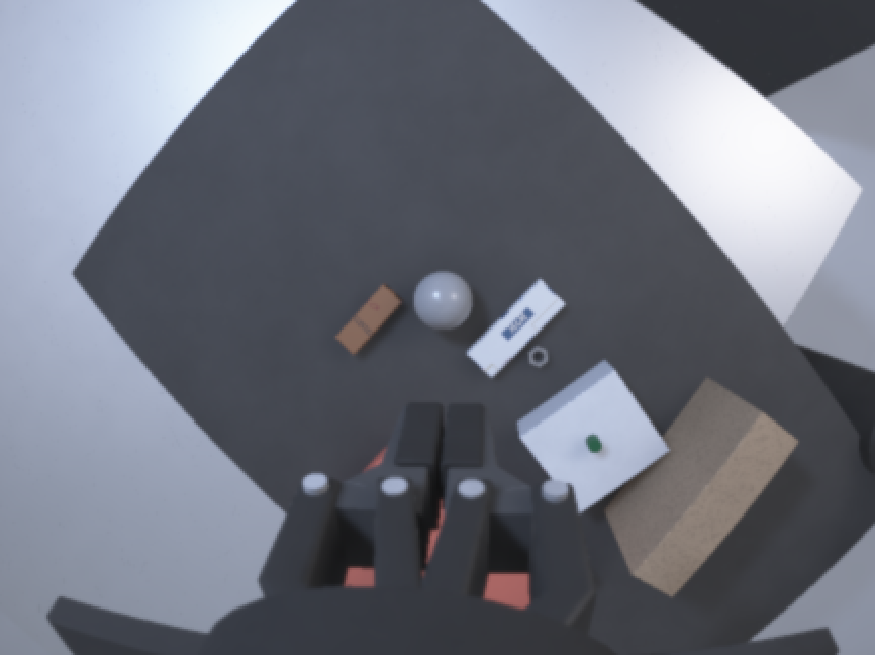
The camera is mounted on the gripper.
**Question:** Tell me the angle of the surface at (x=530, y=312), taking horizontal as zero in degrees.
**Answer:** 1 deg

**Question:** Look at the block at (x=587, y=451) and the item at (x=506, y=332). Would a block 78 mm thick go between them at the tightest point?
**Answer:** no

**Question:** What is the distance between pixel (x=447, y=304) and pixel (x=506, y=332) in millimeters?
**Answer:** 54 mm

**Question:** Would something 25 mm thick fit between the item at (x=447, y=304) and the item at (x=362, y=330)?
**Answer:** no

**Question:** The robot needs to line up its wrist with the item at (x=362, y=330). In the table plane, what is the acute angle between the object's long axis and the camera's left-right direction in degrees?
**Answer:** 47 deg

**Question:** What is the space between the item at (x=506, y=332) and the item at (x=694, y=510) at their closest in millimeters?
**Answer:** 126 mm

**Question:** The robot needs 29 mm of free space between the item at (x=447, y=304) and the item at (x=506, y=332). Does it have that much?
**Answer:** no

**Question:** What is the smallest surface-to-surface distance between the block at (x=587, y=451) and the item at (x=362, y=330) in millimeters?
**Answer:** 122 mm

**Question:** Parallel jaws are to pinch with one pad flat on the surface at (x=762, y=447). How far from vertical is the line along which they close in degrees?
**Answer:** 0 deg

